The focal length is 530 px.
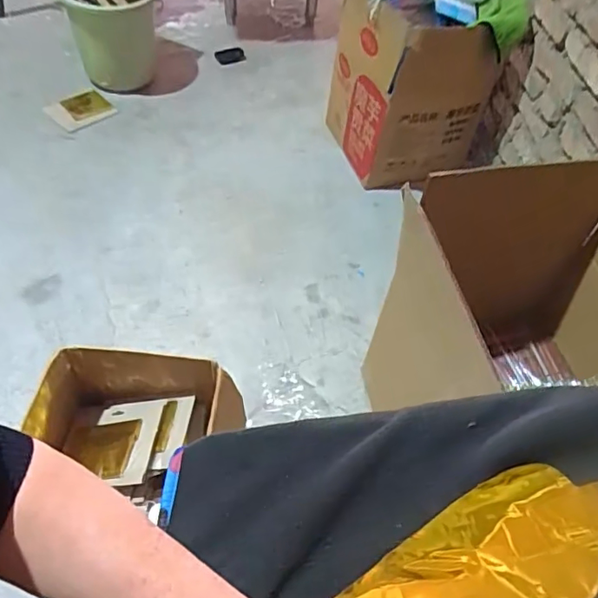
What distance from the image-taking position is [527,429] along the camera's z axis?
433 millimetres

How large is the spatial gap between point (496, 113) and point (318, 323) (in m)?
0.821

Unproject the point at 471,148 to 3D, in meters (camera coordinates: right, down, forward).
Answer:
(0.529, -0.448, 1.710)

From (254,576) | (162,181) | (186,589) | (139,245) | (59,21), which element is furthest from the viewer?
(59,21)

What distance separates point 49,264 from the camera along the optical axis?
139.7 centimetres

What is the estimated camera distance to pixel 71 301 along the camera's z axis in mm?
1318

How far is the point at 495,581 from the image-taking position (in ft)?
1.186

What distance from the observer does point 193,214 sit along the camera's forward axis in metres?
1.556

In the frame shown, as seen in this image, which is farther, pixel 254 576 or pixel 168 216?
pixel 168 216

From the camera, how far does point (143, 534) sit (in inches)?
12.50

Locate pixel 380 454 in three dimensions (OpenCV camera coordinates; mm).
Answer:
(66, 126, 417)

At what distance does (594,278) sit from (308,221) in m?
0.776

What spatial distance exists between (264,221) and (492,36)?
723 millimetres

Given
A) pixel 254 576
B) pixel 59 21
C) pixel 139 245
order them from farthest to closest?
pixel 59 21
pixel 139 245
pixel 254 576

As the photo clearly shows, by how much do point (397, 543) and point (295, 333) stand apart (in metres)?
0.959

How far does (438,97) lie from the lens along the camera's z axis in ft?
4.835

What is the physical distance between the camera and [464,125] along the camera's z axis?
5.222 ft

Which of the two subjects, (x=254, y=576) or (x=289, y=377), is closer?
(x=254, y=576)

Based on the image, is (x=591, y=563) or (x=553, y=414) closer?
(x=591, y=563)

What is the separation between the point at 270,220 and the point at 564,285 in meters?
0.790

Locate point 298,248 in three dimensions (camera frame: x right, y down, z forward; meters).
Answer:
(-0.003, -0.130, 1.498)

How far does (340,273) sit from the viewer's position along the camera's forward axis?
4.770 ft

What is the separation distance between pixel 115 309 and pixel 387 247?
2.444 ft
